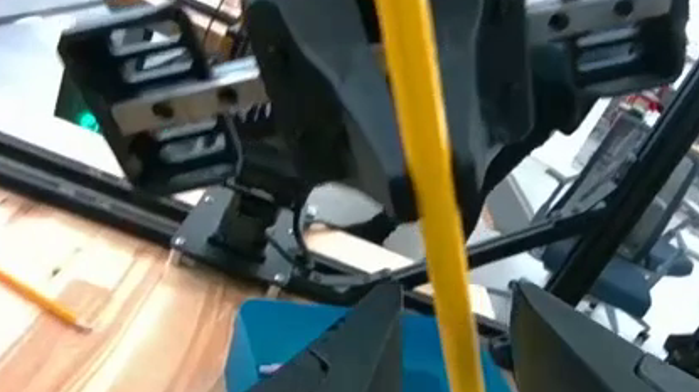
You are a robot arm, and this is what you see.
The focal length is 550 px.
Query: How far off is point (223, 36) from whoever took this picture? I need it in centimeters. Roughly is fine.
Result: Point (223, 36) has a depth from the camera of 155 cm.
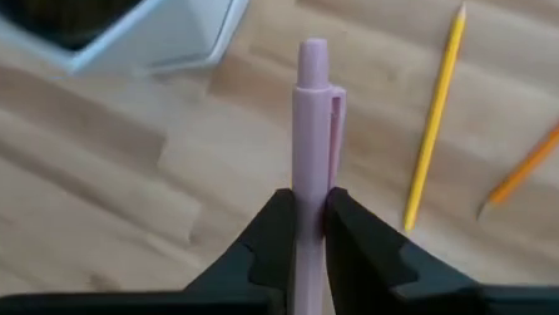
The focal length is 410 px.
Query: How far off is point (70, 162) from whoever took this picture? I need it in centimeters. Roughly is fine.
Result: Point (70, 162) has a depth from the camera of 37 cm.
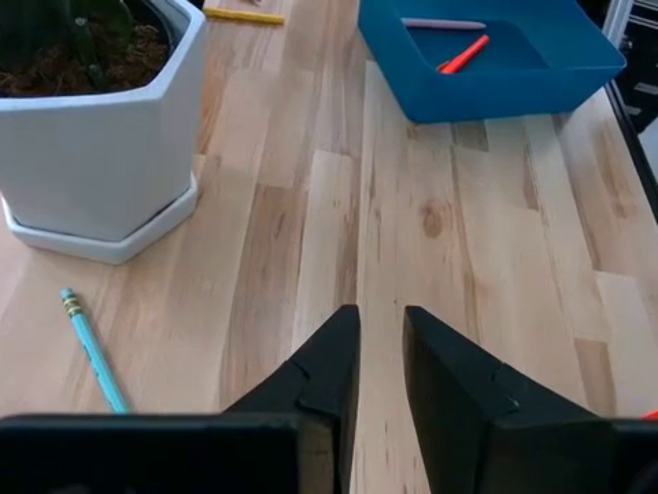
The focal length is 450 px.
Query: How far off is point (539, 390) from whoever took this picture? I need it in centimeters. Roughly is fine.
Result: Point (539, 390) has a depth from the camera of 7 cm.
